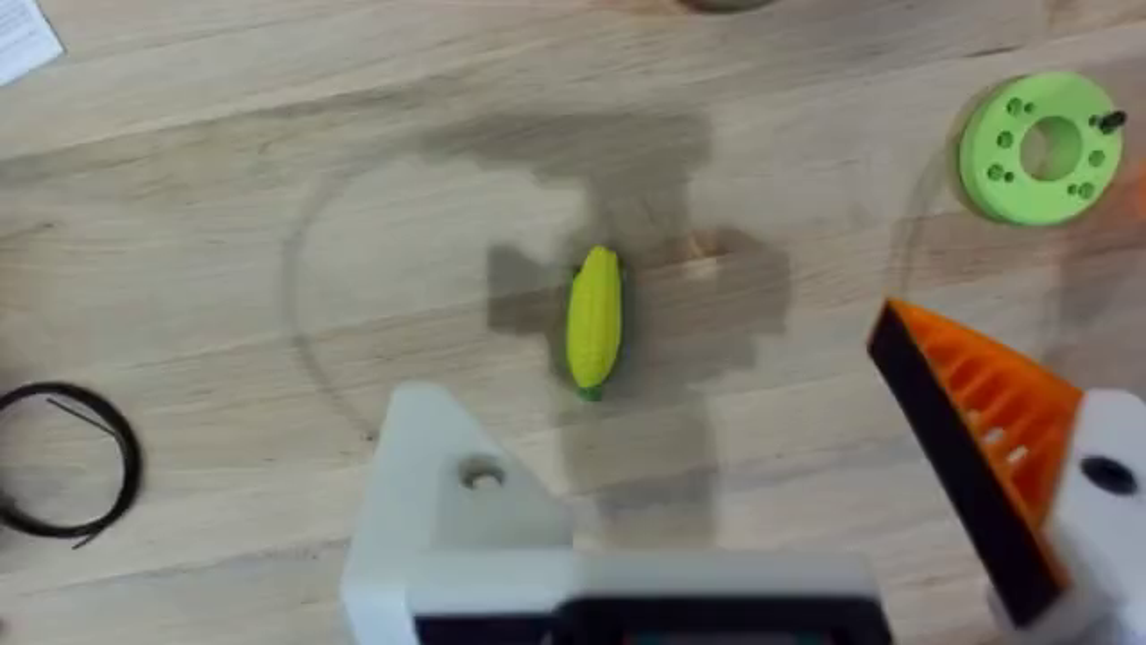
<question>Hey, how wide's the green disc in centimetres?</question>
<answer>approx. 9.5 cm</answer>
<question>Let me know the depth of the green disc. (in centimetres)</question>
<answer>approx. 39.3 cm</answer>
